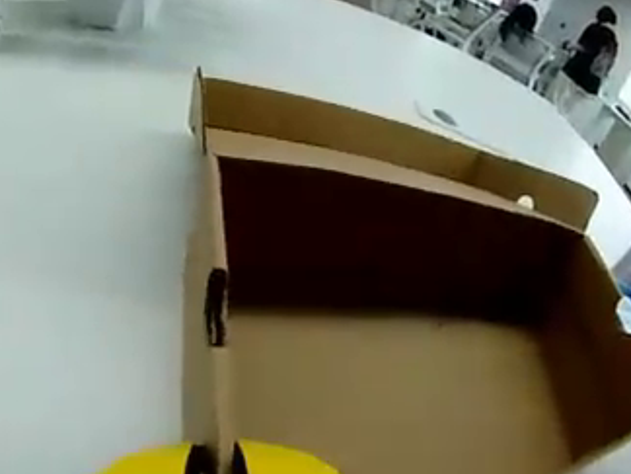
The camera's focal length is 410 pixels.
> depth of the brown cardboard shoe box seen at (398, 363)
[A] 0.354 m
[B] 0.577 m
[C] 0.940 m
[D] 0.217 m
D
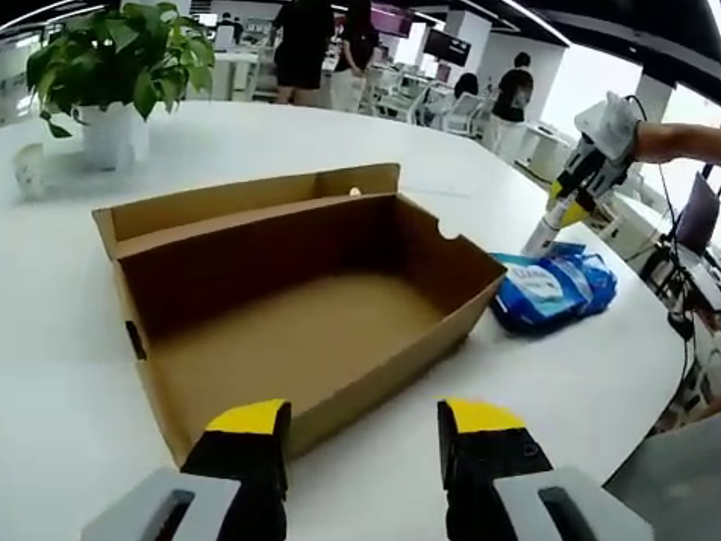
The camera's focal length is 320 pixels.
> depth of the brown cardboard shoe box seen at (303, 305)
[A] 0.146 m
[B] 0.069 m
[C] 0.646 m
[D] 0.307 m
D
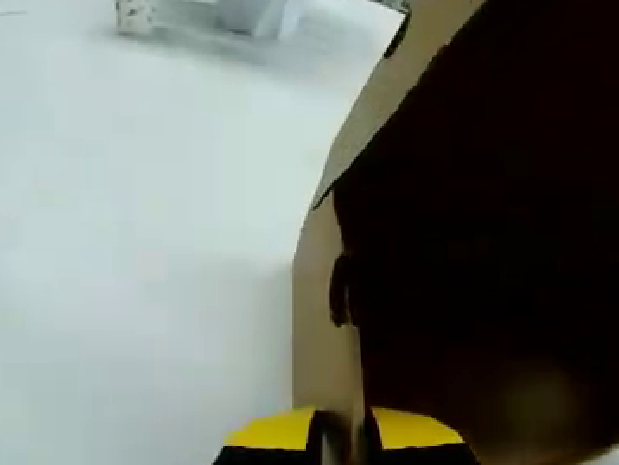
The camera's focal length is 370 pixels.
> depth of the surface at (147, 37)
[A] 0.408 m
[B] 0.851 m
A
